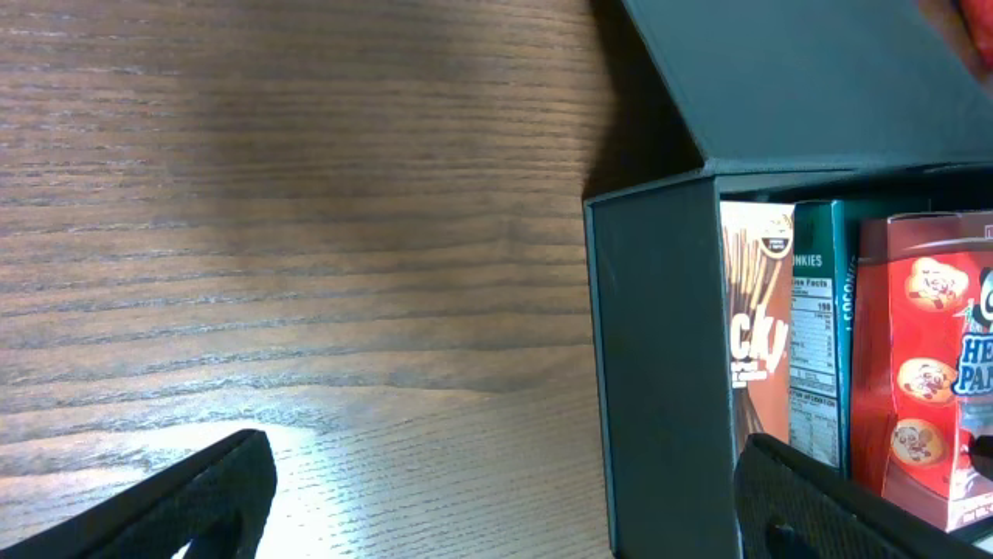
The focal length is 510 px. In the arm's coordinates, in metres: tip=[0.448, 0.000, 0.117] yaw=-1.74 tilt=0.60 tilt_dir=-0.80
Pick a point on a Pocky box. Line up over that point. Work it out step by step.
Pocky box: pixel (756, 224)
Going straight down, the gripper lands at: (386, 363)
Error right in the image ≈ 0.169 m
Error up in the image ≈ 0.063 m
Image right, in the arm's axes = (cos(yaw), sin(yaw)) = (cos(-1.74), sin(-1.74)) = (-0.168, -0.986)
Image up, in the arm's axes = (-sin(yaw), cos(yaw)) = (0.986, -0.168)
Move = error right · image right + error up · image up = 0.169 · (-0.168, -0.986) + 0.063 · (0.986, -0.168) = (0.034, -0.177) m
Target = tip + move = (0.448, 0.000) + (0.034, -0.177) = (0.482, -0.177) m
Length of the move = √(0.034² + (-0.177)²) = 0.180 m
Lined up to begin with (within 0.02 m)? 0.180 ≥ 0.02, so no
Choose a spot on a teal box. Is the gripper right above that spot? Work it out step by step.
Teal box: pixel (826, 249)
Going straight down, the gripper lands at: (386, 363)
Error right in the image ≈ 0.206 m
Error up in the image ≈ 0.052 m
Image right, in the arm's axes = (cos(yaw), sin(yaw)) = (cos(-1.74), sin(-1.74)) = (-0.168, -0.986)
Image up, in the arm's axes = (-sin(yaw), cos(yaw)) = (0.986, -0.168)
Move = error right · image right + error up · image up = 0.206 · (-0.168, -0.986) + 0.052 · (0.986, -0.168) = (0.017, -0.212) m
Target = tip + move = (0.448, 0.000) + (0.017, -0.212) = (0.465, -0.212) m
Length of the move = √(0.017² + (-0.212)²) = 0.213 m
Lined up (within 0.02 m)? 0.213 ≥ 0.02, so no
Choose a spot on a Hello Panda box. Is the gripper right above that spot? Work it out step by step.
Hello Panda box: pixel (922, 356)
Going straight down, the gripper lands at: (386, 363)
Error right in the image ≈ 0.219 m
Error up in the image ≈ 0.004 m
Image right, in the arm's axes = (cos(yaw), sin(yaw)) = (cos(-1.74), sin(-1.74)) = (-0.168, -0.986)
Image up, in the arm's axes = (-sin(yaw), cos(yaw)) = (0.986, -0.168)
Move = error right · image right + error up · image up = 0.219 · (-0.168, -0.986) + 0.004 · (0.986, -0.168) = (-0.033, -0.217) m
Target = tip + move = (0.448, 0.000) + (-0.033, -0.217) = (0.415, -0.217) m
Length of the move = √((-0.033)² + (-0.217)²) = 0.219 m
Lined up (within 0.02 m)? 0.219 ≥ 0.02, so no
